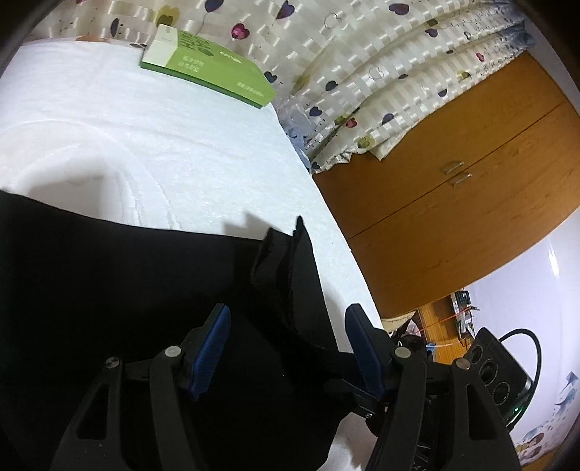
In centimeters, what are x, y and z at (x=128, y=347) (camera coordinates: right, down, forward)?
(-7.8, 4.8, 8.2)

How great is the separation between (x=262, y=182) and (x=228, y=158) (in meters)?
0.047

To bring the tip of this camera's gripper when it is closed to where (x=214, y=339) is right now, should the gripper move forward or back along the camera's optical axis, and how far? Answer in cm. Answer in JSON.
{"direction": "back", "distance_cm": 4.5}

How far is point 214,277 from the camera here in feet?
0.450

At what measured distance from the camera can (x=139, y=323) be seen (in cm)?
9.1

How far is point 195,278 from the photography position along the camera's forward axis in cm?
12.7

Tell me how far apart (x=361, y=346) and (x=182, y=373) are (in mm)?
73

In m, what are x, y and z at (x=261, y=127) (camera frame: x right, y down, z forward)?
(-0.039, -0.192, 0.309)

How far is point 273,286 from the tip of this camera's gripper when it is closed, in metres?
0.041

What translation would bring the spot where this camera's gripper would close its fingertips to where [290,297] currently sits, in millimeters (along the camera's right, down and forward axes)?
(4, 2, 40)

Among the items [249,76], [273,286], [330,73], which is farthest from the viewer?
[330,73]

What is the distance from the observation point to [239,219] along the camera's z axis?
7.52 inches

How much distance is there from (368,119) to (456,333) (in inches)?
46.25

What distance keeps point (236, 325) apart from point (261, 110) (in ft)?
1.211

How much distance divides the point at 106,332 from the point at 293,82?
718mm

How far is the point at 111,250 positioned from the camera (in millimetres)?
93

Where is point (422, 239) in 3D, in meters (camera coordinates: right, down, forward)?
(0.523, -0.039, 0.737)

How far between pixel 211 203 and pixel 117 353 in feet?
0.442

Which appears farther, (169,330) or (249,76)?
(249,76)

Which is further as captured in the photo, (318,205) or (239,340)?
(318,205)

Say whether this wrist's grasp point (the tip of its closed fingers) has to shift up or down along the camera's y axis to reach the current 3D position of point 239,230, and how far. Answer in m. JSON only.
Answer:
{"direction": "up", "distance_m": 0.051}

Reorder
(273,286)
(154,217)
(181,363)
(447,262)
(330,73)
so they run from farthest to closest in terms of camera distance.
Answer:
1. (447,262)
2. (330,73)
3. (273,286)
4. (154,217)
5. (181,363)

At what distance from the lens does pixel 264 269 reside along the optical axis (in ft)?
0.563

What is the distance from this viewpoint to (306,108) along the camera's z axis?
2.021ft

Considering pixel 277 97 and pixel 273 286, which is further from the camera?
pixel 277 97

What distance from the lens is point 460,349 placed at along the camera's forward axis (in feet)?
2.947

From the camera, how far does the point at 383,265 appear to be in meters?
0.844
